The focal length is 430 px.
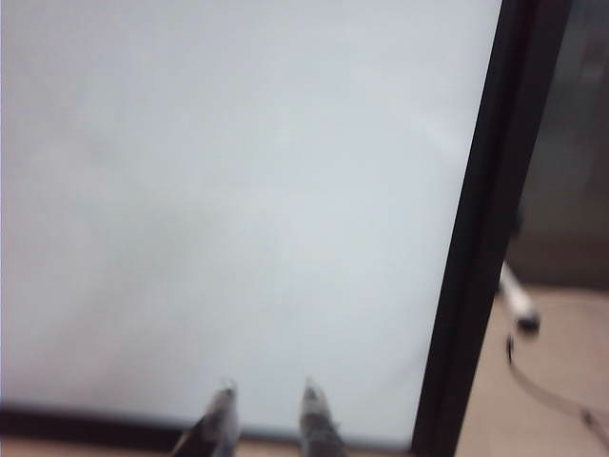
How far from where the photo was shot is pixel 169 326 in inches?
15.22

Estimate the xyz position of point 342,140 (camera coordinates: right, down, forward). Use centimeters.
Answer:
(2.3, -6.3, 31.3)

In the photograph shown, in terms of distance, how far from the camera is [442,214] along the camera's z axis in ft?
1.079

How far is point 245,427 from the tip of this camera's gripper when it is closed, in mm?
366

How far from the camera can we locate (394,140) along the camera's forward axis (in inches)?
12.22

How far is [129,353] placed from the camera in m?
0.401

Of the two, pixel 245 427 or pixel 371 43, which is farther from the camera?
pixel 245 427

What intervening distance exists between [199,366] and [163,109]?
23.0cm

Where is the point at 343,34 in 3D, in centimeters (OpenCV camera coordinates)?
(2.2, -12.7, 28.6)

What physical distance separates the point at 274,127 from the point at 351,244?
109mm

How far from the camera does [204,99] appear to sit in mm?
309

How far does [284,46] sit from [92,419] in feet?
1.276

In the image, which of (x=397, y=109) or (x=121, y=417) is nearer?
(x=397, y=109)

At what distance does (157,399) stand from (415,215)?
299 millimetres

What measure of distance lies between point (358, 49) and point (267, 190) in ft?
0.391

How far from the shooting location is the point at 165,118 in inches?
12.45

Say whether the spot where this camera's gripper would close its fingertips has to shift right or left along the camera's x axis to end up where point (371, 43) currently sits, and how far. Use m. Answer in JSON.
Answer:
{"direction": "right", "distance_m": 0.050}

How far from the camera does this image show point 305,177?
0.326 metres

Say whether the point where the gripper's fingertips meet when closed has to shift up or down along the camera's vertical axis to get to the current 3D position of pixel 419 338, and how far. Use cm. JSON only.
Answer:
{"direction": "down", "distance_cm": 5.8}

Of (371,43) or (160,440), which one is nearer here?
(371,43)

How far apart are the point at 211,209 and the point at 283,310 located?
0.347ft

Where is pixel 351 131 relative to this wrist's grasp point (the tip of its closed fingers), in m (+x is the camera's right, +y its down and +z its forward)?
(0.039, -0.105, 0.214)

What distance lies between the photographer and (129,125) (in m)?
0.320

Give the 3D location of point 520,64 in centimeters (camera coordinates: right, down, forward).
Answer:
(13.3, -10.3, 27.6)

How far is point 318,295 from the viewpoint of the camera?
0.364 meters
